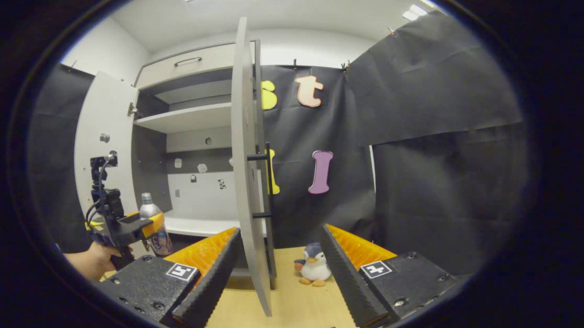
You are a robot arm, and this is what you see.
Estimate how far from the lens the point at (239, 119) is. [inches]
8.2 inches
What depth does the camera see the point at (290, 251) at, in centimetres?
93.3 centimetres
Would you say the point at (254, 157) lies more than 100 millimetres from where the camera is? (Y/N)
Y
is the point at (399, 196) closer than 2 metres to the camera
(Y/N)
Y
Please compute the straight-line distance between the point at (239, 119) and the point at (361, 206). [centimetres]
106.5 centimetres
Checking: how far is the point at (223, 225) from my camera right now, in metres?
0.582 metres
